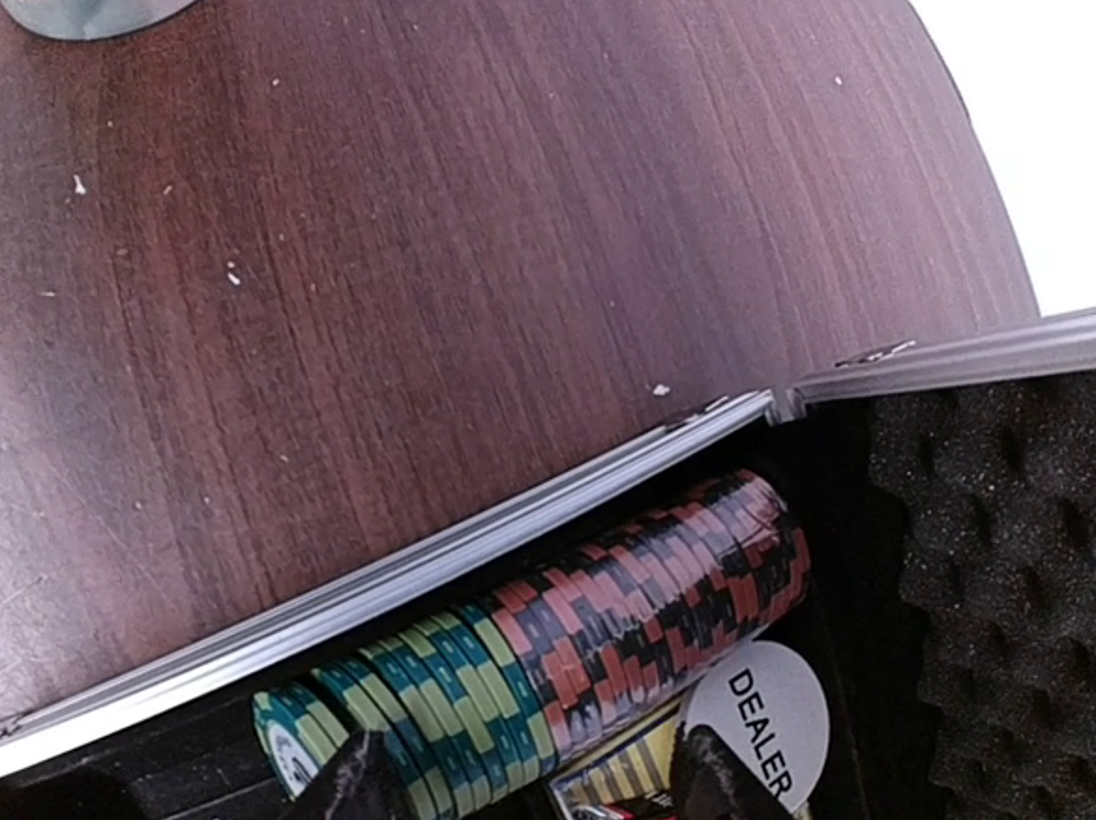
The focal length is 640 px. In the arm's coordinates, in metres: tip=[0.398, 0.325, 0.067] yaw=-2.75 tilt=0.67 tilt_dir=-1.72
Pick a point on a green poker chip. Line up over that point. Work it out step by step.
Green poker chip: at (478, 620)
Where the gripper would land: (513, 743)
Gap right in the picture ≈ -0.003 m
Gap up in the picture ≈ 0.021 m
Picture right, in the arm's axes = (cos(yaw), sin(yaw)) = (cos(-2.75), sin(-2.75)) = (-0.924, -0.382)
Picture up, in the arm's axes = (-sin(yaw), cos(yaw)) = (0.382, -0.924)
Move = gap right × picture right + gap up × picture up = -0.003 × (-0.924, -0.382) + 0.021 × (0.382, -0.924) = (0.011, -0.018) m
Goal = tip + move = (0.398, 0.325) + (0.011, -0.018) = (0.409, 0.307) m
Length of the move = √(0.011² + (-0.018)²) = 0.021 m
Lined up to begin with (within 0.02 m)? 0.021 ≥ 0.02, so no
